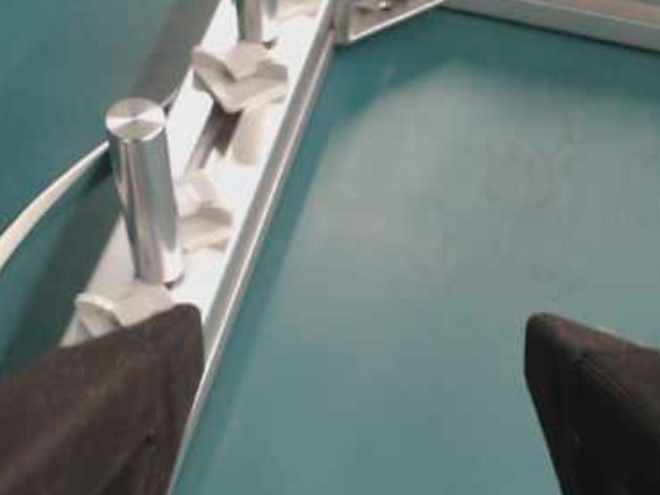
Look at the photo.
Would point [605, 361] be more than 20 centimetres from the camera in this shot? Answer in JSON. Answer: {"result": false}
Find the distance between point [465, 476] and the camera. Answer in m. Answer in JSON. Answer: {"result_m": 0.268}
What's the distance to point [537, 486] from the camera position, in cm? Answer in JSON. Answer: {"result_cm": 26.7}
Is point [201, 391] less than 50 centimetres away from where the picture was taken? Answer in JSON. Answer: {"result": true}
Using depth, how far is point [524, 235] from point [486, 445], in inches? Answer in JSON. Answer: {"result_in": 2.5}
